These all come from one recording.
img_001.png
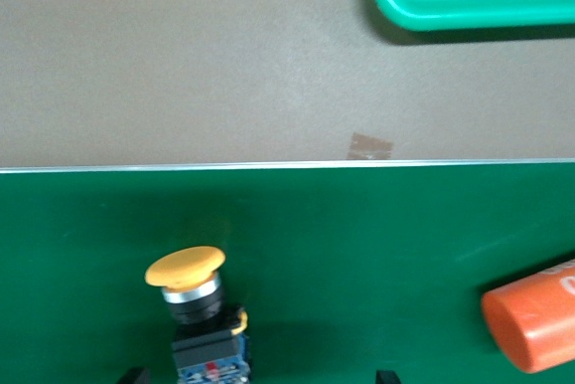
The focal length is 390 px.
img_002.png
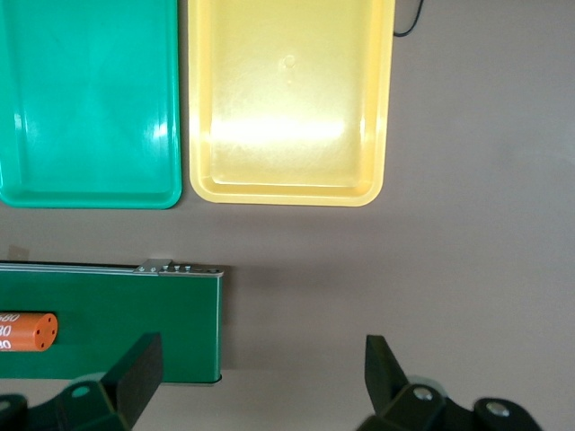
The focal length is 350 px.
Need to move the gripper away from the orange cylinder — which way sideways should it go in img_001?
left
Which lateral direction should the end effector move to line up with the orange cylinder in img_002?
left
